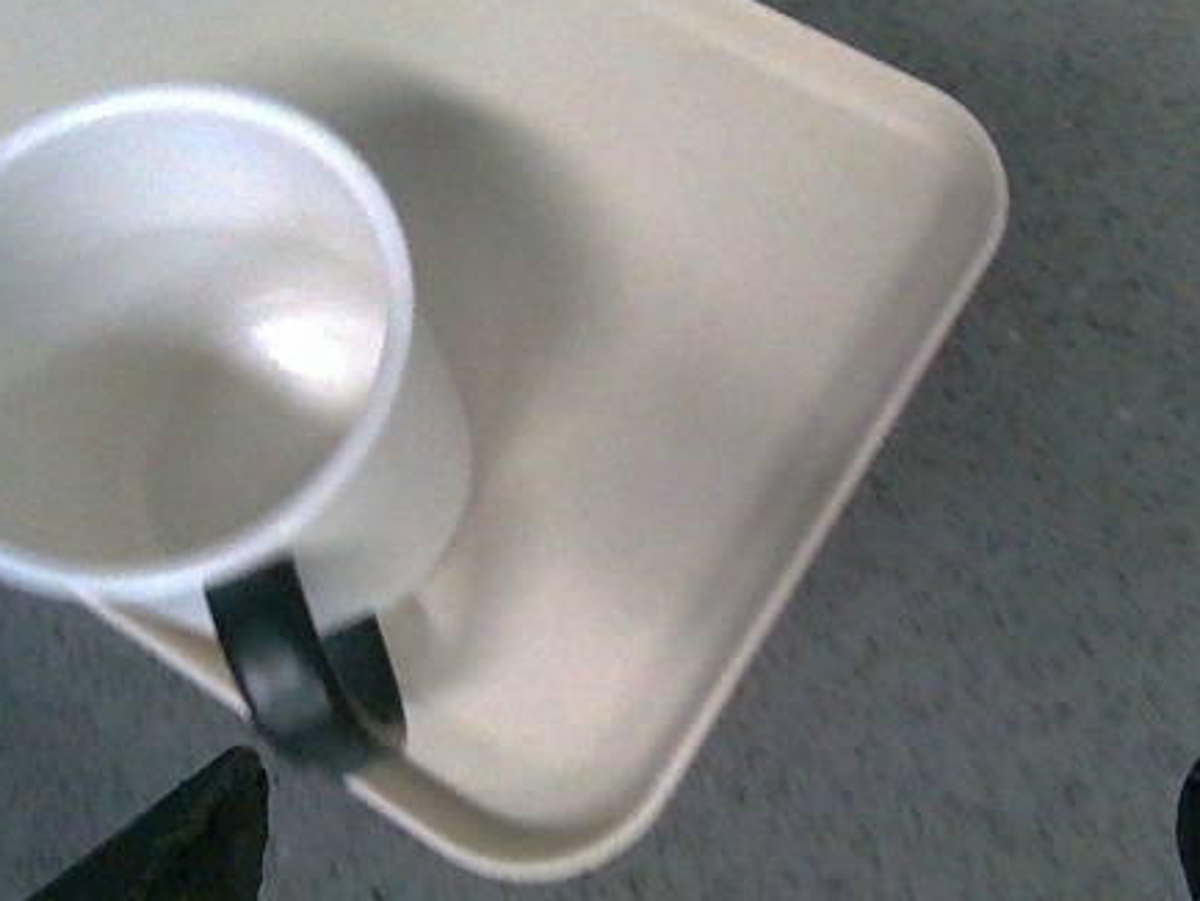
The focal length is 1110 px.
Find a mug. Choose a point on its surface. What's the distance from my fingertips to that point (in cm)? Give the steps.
Where the fingertips would meet: at (720, 785), depth ≈ 10.0 cm
Mug: at (164, 388), depth ≈ 26.7 cm
Ahead = object depth − fingertip depth = 26.7 − 10.0 = 16.7 cm
Right of the fingertips ≈ -12.2 cm
Down from the fingertips ≈ -5.9 cm
Distance = √(ahead² + right² + down²) = √(16.7² + (-12.2)² + (-5.9)²) = 21.5 cm
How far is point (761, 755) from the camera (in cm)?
24.6
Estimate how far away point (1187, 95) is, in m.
0.296
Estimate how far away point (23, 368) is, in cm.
21.1
